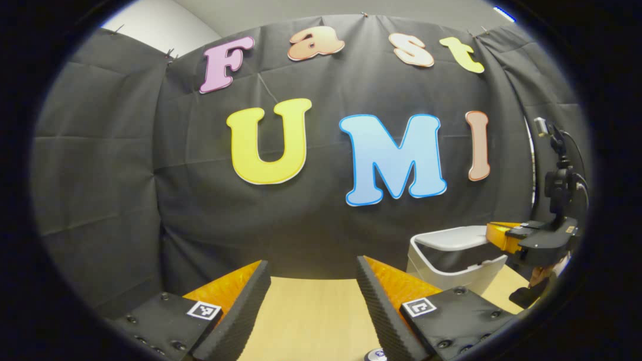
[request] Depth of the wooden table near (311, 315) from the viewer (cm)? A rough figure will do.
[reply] Roughly 48 cm
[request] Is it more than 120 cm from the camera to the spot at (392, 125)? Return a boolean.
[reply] False
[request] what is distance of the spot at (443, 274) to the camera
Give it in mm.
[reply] Roughly 263 mm
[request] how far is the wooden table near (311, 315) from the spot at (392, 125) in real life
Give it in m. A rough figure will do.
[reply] Roughly 0.79 m
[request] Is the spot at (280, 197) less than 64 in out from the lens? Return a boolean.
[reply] True
